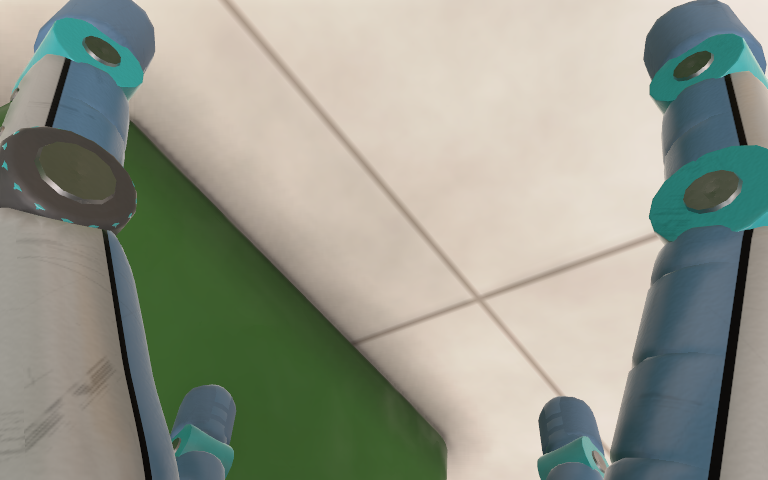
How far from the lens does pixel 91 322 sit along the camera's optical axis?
51mm

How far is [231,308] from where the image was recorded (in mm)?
282

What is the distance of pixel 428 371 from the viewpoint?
0.372m

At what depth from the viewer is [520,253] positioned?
28.7 cm

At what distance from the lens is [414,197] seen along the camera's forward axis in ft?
0.905

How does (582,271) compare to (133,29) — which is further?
(582,271)

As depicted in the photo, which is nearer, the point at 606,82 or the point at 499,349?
the point at 606,82

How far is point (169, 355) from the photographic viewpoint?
9.46 inches

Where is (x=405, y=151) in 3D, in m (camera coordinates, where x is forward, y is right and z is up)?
(0.259, 0.010, 0.043)

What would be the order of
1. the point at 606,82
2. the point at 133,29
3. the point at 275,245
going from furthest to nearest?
the point at 275,245 → the point at 606,82 → the point at 133,29

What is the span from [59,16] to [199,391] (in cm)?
10.2

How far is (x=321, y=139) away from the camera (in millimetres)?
263

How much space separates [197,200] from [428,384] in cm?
20.5

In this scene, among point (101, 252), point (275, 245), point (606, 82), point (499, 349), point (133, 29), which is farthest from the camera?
point (499, 349)

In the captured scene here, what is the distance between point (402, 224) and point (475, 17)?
115 mm

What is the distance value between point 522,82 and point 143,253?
18.8 cm

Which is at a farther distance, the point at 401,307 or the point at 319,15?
the point at 401,307

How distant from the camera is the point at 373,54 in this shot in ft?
0.755

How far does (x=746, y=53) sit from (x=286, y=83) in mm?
203

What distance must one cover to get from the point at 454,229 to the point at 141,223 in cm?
15.7

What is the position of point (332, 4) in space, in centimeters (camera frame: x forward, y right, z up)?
(21.9, -2.1, 9.7)

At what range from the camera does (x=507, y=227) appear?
0.910 feet

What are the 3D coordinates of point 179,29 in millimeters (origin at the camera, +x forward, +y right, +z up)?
(239, -92, 95)
